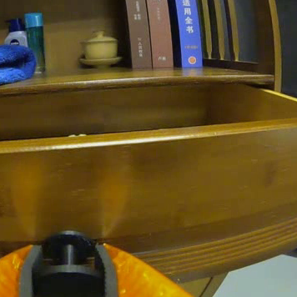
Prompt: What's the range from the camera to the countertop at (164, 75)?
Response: About 32 cm.

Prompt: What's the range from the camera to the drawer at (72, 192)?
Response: About 13 cm.

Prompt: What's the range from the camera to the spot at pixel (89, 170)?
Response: About 13 cm.

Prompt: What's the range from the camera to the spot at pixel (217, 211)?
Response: About 16 cm.

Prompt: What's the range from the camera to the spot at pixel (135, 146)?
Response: About 13 cm.

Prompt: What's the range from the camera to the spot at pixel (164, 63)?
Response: About 47 cm.

